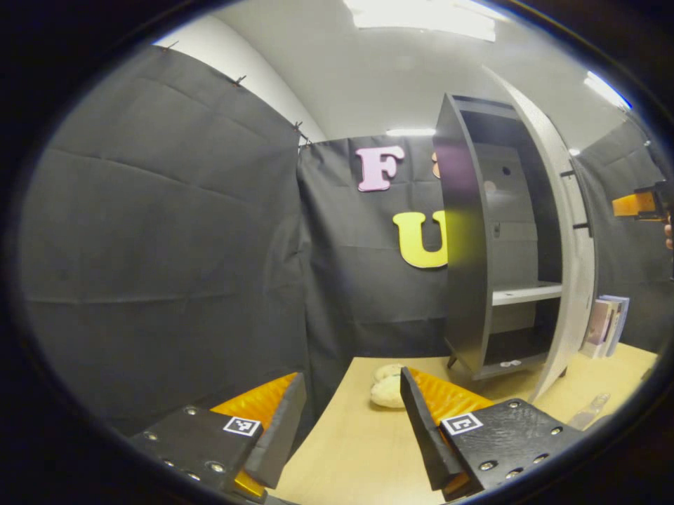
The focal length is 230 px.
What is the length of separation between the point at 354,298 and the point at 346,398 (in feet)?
1.998

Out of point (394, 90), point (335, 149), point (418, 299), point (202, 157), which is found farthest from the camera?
point (394, 90)

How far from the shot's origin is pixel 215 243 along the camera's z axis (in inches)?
27.60

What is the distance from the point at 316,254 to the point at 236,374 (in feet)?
2.536

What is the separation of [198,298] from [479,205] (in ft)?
2.713

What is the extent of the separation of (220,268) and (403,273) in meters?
0.822

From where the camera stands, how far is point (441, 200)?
1124mm

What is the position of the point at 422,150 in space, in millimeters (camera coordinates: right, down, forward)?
(523, -726, 1192)

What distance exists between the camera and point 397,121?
2.475 m

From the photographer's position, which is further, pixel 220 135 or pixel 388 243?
pixel 388 243

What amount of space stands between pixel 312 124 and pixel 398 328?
8.851ft

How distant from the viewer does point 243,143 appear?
32.98 inches

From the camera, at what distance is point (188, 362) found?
19.61 inches

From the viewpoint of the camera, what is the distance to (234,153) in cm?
78.7

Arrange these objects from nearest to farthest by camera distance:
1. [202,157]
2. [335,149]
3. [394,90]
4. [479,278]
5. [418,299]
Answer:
[479,278] → [202,157] → [418,299] → [335,149] → [394,90]

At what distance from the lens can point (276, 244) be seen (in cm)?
103.5

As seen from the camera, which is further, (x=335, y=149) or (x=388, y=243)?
(x=335, y=149)

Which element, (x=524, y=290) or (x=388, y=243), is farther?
(x=388, y=243)

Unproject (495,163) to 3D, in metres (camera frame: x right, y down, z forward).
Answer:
(0.631, -0.415, 0.670)

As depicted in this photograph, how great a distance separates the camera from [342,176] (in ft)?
4.221

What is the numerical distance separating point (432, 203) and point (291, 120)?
172.3cm

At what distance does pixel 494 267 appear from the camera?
0.651 meters

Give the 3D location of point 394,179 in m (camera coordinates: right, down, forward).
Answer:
(0.331, -0.489, 1.220)
